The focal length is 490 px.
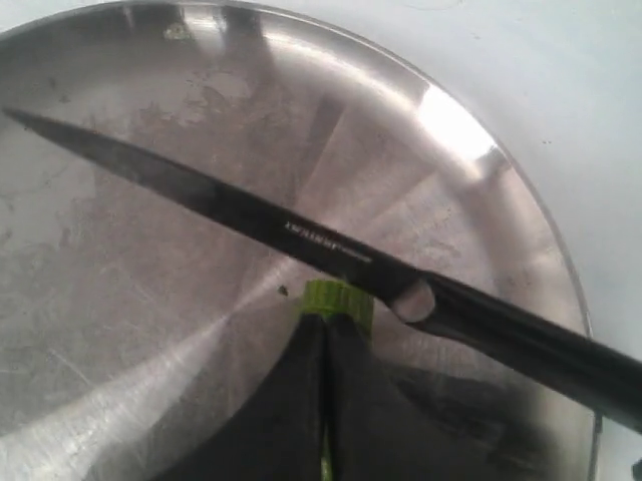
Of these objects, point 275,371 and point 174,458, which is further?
point 174,458

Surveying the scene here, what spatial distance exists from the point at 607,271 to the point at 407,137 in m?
0.101

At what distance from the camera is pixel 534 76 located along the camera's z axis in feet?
0.826

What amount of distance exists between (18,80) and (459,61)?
7.67 inches

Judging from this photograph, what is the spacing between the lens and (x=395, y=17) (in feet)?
0.832

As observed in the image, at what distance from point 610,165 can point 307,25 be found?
0.157m

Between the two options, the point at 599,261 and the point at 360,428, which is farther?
the point at 599,261

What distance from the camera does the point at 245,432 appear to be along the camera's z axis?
0.070 meters

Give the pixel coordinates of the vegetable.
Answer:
(336, 298)

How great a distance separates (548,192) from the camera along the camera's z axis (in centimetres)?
22.2

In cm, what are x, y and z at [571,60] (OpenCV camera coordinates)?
(13.2, -8.3, 26.2)

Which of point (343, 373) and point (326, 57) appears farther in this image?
point (326, 57)

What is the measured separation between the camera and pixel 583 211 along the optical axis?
22.1cm

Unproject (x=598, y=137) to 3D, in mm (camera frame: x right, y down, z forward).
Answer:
(136, -39, 243)

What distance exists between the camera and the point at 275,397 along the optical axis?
80 mm

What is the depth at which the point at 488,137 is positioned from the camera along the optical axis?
0.220 meters

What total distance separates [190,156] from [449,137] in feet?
0.366

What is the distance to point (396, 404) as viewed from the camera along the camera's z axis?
0.078 meters
